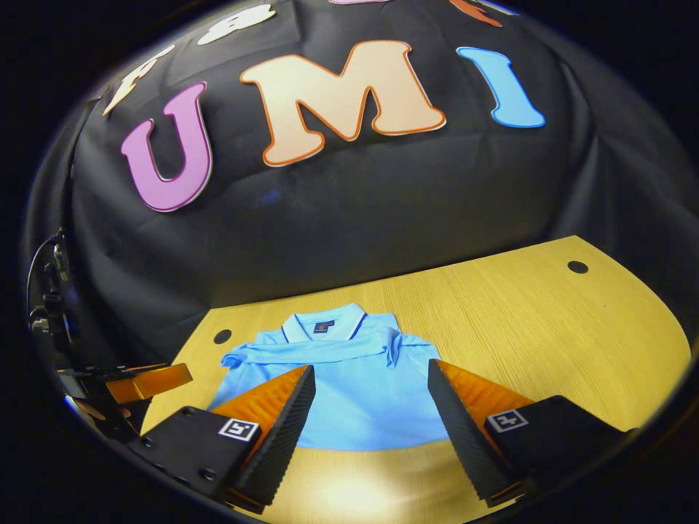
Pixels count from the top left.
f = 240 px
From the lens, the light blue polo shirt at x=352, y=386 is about 27.6 centimeters away.
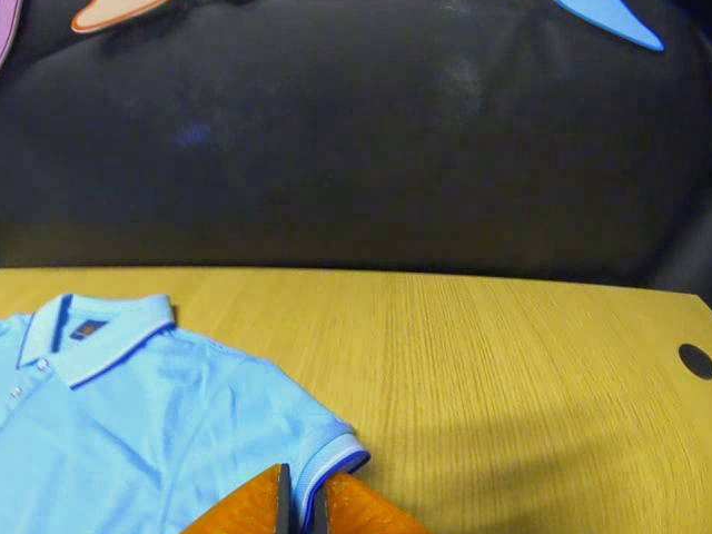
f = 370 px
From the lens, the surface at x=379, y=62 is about 25.3 centimeters away.
